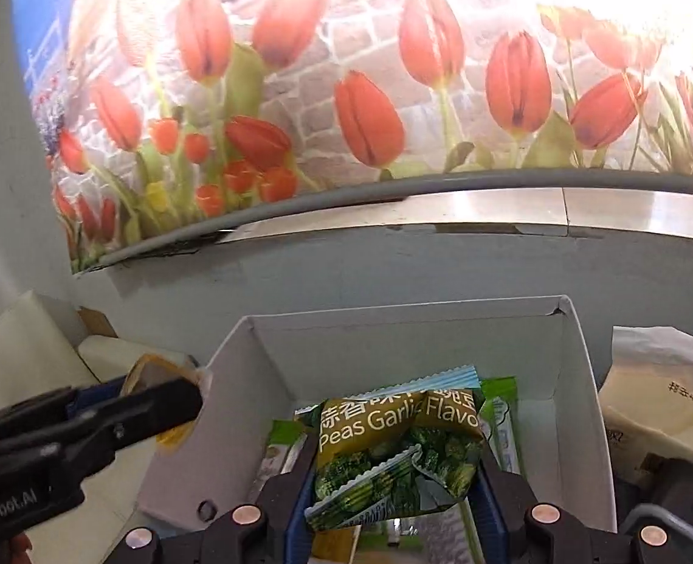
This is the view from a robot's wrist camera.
<question>Guess how far the tissue pack @ (686, 406) is from the lens. Answer in cm.</question>
<answer>16.3 centimeters</answer>
<question>The point at (329, 221) is further than the point at (513, 456) by how much in cm?</question>
<answer>24.4 centimeters</answer>
<question>For this photo, is the point at (107, 370) or the point at (411, 216) closer to the camera?</question>
<answer>the point at (411, 216)</answer>
<question>The point at (228, 379) or the point at (103, 332), farther from camera?</question>
<answer>the point at (103, 332)</answer>
<question>Please tell me the depth of the point at (421, 309) as seen from the camera. Answer in cm.</question>
<answer>28.8 centimeters</answer>
<question>Based on this photo, what's the distance between the tissue pack @ (686, 406) and the point at (228, 379) in cm?</question>
<answer>36.7 centimeters</answer>
